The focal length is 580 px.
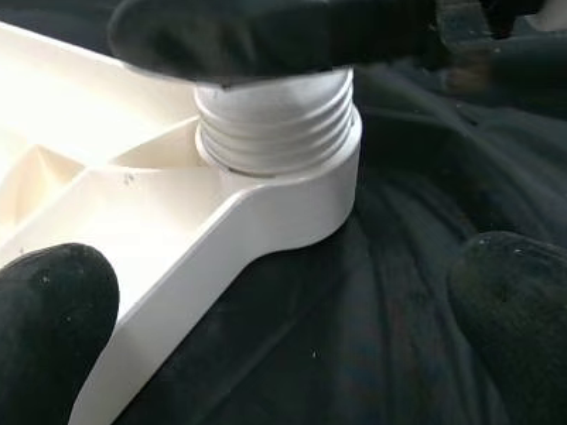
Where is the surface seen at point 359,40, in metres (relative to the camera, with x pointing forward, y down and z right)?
(0.120, -0.035, 0.015)

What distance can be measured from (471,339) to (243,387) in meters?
0.078

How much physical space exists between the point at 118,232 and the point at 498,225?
4.84 inches

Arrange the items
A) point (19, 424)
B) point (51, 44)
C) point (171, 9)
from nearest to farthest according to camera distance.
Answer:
point (19, 424) < point (171, 9) < point (51, 44)

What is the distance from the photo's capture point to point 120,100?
221mm

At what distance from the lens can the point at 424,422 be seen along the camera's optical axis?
0.485 feet

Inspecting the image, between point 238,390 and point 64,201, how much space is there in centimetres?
7.8

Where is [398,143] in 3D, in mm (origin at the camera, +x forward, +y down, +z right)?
(217, -26, 42)

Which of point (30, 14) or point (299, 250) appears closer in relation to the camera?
point (299, 250)

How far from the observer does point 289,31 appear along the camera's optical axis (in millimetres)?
118

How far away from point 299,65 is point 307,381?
84mm

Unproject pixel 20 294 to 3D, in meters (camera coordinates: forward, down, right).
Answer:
(0.070, 0.011, -0.034)

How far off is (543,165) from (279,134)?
0.330 feet

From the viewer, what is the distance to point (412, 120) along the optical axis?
22.4 cm

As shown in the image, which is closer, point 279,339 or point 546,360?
point 546,360

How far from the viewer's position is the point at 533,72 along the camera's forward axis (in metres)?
0.237

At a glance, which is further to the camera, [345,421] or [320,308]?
[320,308]

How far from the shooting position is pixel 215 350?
16.6cm

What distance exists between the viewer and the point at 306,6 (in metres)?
0.114

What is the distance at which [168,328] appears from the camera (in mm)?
163

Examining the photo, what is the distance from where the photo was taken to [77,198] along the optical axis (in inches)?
6.87

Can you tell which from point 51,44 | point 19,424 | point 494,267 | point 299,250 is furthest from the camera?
point 51,44
